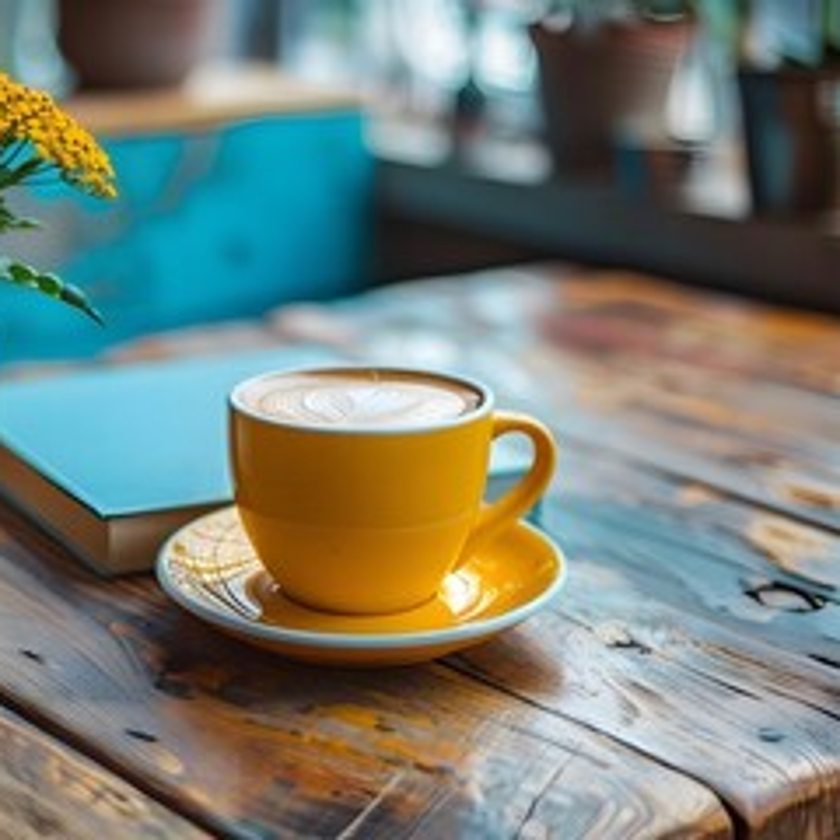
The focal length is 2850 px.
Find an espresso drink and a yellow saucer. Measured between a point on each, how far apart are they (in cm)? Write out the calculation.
Espresso drink: pixel (358, 400), depth ~ 107.4 cm
Yellow saucer: pixel (355, 638), depth ~ 102.5 cm
Difference in the image plane ~ 8.6 cm
Depth difference = 107.4 - 102.5 = 4.9 cm
Straight-line distance = sqrt(difference in the image plane**2 + depth difference**2) = sqrt(8.6**2 + 4.9**2) = 9.9 cm
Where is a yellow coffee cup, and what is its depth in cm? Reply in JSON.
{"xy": [372, 481], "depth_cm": 103.1}
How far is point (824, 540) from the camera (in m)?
1.180
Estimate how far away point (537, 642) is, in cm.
107.6
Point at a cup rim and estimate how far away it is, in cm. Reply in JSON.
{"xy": [379, 428], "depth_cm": 102.7}
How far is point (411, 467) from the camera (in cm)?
103.2
